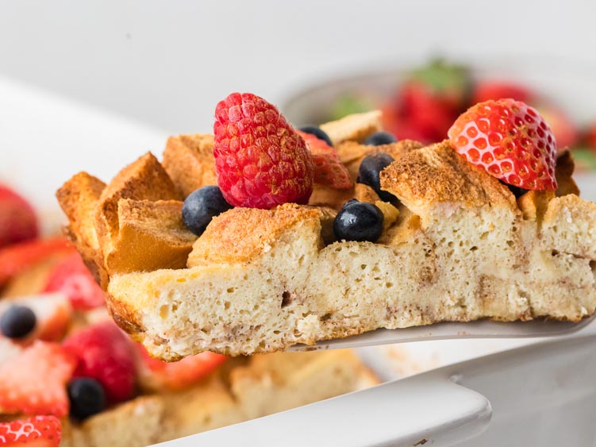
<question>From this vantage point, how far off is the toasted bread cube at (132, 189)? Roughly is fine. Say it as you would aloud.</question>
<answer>thirty-five centimetres</answer>
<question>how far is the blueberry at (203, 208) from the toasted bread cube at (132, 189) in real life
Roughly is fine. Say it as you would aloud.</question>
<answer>three centimetres</answer>
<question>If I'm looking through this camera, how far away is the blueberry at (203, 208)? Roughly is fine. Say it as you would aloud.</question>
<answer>thirty-three centimetres</answer>
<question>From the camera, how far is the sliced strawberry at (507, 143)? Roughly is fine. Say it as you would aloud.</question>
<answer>thirty-three centimetres</answer>
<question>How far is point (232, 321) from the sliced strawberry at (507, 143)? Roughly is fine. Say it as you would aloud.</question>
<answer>eight centimetres</answer>
